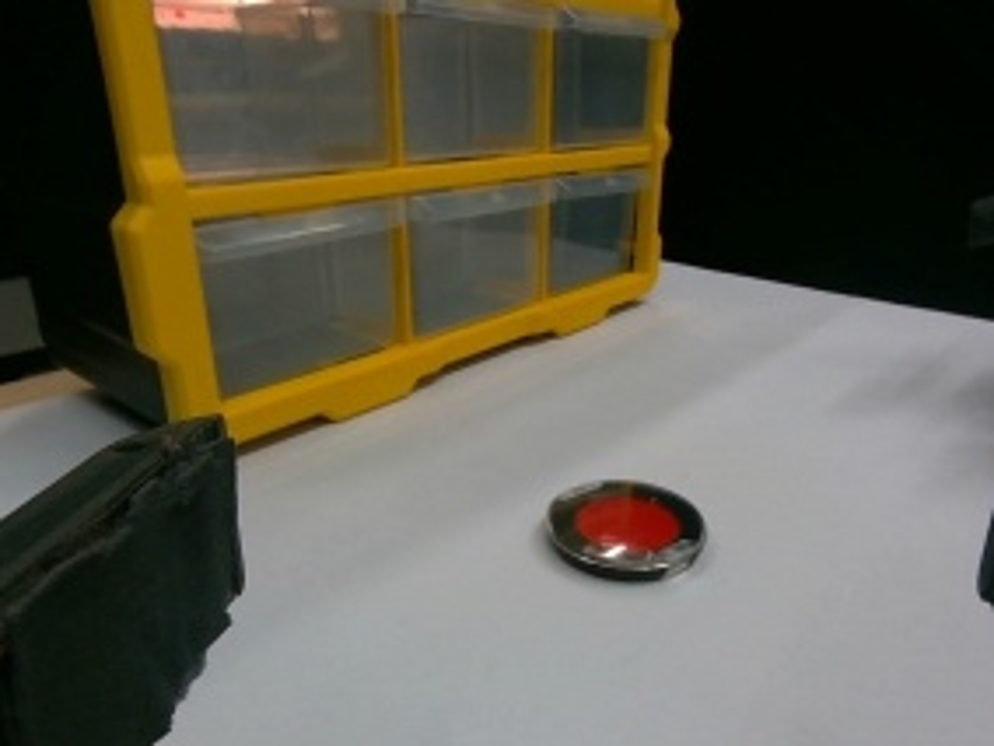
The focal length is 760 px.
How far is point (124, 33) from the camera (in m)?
0.270
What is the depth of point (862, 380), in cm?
46.6
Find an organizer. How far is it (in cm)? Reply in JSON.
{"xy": [372, 215], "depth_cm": 37.8}
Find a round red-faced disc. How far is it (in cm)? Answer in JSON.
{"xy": [624, 523], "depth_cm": 29.5}
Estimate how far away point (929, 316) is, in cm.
59.7
